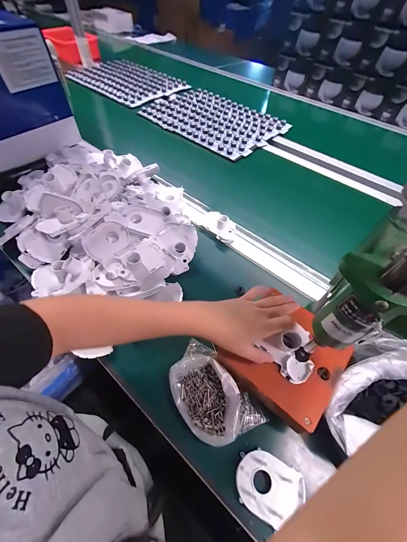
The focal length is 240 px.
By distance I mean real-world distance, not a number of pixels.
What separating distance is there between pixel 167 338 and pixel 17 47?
2.174 feet

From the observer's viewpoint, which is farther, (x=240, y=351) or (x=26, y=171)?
(x=26, y=171)

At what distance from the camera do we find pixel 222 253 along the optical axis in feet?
1.843

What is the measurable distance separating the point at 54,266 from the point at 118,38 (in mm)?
1713

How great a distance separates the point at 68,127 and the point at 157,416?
0.752 m

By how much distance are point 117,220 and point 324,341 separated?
0.414 metres

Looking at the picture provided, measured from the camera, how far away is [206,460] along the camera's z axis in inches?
13.30

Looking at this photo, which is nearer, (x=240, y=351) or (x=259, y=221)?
(x=240, y=351)

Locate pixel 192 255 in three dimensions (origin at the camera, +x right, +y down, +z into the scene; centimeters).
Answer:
(-2.4, -3.4, 51.7)

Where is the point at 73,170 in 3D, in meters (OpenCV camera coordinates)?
(-0.320, -0.249, 0.588)

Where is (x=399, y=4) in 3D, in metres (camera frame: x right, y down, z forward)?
(0.607, -0.828, 0.739)

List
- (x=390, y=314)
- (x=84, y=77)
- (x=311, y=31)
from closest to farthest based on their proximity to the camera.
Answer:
(x=390, y=314)
(x=311, y=31)
(x=84, y=77)

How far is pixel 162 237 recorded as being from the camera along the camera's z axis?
19.91 inches

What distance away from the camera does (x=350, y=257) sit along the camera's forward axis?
0.198 meters

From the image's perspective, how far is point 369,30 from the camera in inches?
31.88

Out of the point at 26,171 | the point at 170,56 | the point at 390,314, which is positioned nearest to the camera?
the point at 390,314

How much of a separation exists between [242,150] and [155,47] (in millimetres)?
1152

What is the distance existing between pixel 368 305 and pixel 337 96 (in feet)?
3.908

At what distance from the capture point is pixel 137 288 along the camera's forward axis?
43.4cm

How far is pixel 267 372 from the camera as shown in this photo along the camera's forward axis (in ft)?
1.082

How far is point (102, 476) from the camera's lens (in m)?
0.274

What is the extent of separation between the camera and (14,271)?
0.743 m

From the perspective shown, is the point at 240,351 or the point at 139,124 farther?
the point at 139,124
